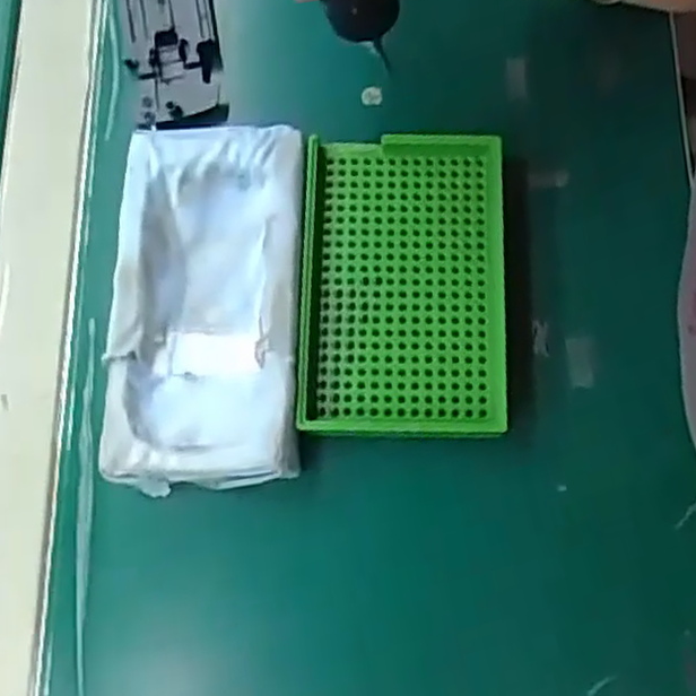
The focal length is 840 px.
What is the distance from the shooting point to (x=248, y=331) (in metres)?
0.379

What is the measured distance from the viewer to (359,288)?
38.5 cm

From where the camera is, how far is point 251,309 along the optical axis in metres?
0.380

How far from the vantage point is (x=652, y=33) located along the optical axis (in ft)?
1.372

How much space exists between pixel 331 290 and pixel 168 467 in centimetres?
10.4

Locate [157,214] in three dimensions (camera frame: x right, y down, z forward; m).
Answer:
(-0.087, -0.062, 0.387)

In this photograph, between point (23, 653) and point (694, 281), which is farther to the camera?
point (23, 653)

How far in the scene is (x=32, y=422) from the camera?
0.403 meters

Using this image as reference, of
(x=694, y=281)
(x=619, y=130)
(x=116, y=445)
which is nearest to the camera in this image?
(x=694, y=281)

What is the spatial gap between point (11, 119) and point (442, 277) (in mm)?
232

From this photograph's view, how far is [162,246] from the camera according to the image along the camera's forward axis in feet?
1.261

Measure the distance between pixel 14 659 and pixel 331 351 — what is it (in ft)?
0.626

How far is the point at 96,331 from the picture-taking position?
0.407 meters

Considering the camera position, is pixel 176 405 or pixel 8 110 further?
pixel 8 110

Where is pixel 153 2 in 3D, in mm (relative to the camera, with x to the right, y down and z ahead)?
(-101, -178, 427)

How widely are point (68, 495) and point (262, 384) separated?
107mm

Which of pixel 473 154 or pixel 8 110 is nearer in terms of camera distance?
pixel 473 154

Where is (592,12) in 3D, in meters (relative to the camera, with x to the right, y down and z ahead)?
(0.130, -0.178, 0.425)

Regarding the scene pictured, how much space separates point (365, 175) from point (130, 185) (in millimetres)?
109

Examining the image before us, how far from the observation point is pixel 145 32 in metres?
0.423

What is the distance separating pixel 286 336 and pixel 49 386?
4.86 inches

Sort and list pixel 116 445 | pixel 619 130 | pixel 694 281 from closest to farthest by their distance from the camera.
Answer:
pixel 694 281, pixel 116 445, pixel 619 130

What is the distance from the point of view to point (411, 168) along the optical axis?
394mm
